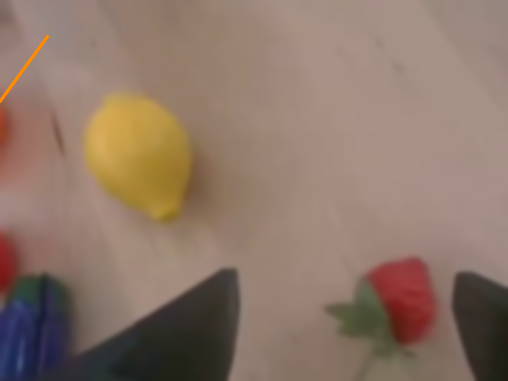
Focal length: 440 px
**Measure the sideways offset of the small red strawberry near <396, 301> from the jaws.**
0.020 metres right

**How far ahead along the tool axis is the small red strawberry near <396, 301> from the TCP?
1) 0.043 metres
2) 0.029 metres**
1) 0.043 metres

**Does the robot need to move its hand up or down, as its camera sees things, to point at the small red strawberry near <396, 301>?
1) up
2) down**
2) down

